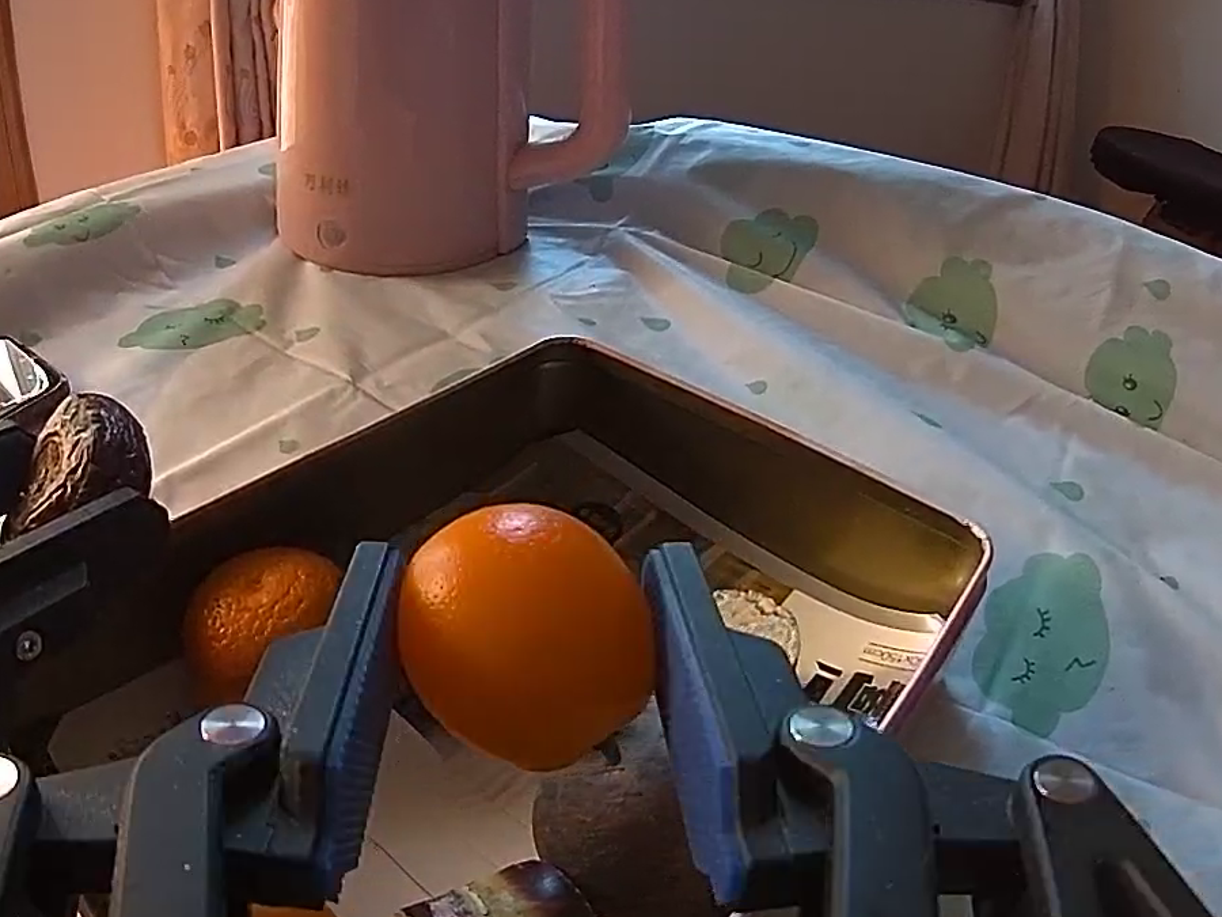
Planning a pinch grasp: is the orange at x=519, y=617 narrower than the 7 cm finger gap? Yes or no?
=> Yes
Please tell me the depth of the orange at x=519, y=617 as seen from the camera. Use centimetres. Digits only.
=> 10.3
